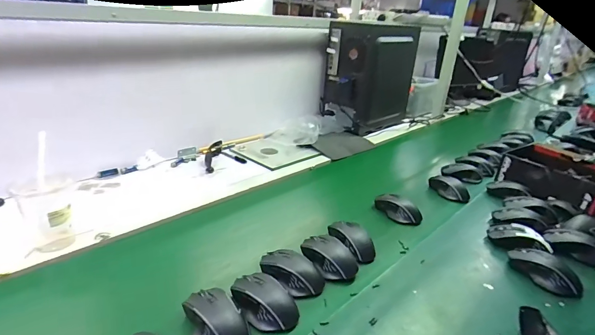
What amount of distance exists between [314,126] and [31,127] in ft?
2.528

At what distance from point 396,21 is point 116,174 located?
4.317 ft

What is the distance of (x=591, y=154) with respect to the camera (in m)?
1.092

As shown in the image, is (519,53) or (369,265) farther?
(519,53)

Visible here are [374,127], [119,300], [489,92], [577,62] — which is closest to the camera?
[119,300]

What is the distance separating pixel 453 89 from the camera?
190.6 centimetres

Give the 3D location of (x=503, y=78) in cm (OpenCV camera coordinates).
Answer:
(115.6, -49.6, 201.3)

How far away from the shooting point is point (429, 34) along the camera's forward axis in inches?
67.67

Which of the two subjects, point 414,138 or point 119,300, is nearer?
point 119,300

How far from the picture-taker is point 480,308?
573 millimetres

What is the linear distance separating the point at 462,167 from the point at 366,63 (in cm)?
44.9

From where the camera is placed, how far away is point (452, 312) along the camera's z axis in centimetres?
57.0

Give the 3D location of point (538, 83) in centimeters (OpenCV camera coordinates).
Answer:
(158.9, -55.4, 236.2)

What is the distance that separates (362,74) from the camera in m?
1.211

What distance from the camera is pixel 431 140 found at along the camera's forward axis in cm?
186.0

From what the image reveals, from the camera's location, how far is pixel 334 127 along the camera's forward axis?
128.1 cm

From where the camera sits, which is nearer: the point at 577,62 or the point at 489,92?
the point at 489,92

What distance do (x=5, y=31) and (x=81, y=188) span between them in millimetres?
357

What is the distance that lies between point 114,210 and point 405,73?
41.81 inches

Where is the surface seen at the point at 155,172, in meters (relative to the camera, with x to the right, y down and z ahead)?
(-0.377, 0.012, 0.950)

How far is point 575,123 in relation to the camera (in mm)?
1608

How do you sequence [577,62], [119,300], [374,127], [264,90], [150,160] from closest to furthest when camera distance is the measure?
[119,300] < [150,160] < [264,90] < [374,127] < [577,62]

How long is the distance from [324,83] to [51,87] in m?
0.833
